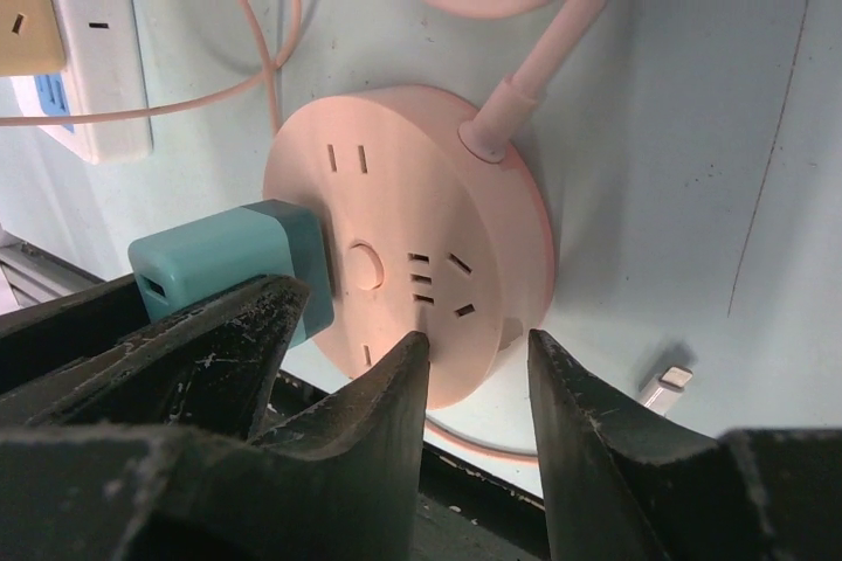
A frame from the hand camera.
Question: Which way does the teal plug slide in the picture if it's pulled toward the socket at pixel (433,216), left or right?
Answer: right

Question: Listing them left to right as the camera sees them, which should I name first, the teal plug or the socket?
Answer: the teal plug

